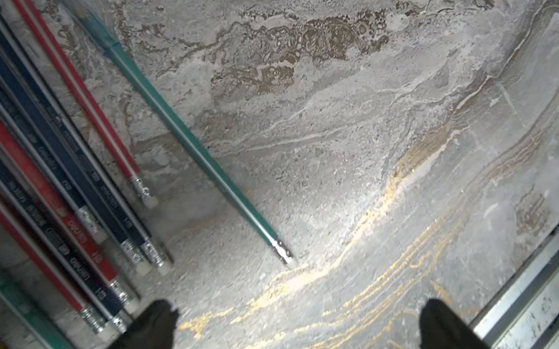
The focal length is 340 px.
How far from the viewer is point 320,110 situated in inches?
7.94

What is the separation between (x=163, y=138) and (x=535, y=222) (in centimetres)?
25.1

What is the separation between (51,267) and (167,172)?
0.068 meters

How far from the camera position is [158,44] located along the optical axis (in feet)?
0.611

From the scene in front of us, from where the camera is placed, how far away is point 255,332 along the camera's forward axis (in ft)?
0.653

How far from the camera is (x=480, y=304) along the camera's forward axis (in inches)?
8.77

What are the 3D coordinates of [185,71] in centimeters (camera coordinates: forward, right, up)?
(18.9, -5.3, 5.5)

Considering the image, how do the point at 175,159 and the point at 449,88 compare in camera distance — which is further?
the point at 449,88

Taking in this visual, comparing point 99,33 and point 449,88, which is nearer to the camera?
point 99,33

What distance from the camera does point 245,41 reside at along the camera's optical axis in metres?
0.194

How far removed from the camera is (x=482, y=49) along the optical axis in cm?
22.0

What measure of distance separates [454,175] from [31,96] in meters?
0.249

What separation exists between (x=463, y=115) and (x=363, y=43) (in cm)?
8.4

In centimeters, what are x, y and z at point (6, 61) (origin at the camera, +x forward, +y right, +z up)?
(17.4, -13.8, 5.5)

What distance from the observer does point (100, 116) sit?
0.593 ft

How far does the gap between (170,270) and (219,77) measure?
102mm

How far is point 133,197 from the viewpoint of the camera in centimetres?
18.7

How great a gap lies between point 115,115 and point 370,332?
0.615 feet

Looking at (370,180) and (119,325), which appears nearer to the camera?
(119,325)

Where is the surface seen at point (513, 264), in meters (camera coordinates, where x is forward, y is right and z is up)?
(0.227, 0.159, -0.057)

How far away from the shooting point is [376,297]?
0.210m
